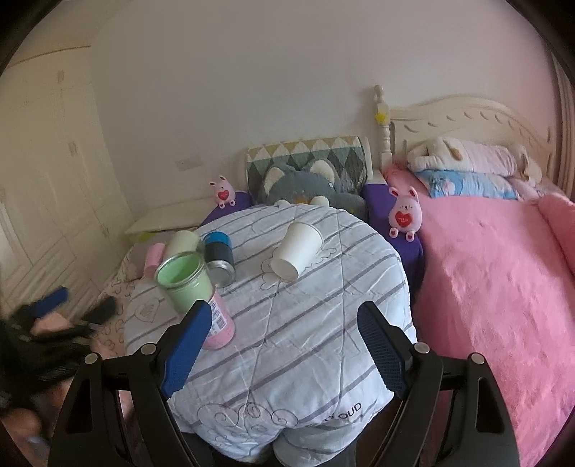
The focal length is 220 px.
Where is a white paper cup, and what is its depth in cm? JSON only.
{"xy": [302, 242], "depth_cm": 36.9}
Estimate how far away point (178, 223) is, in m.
1.344
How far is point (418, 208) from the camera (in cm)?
59.6
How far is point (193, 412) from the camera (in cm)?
20.8
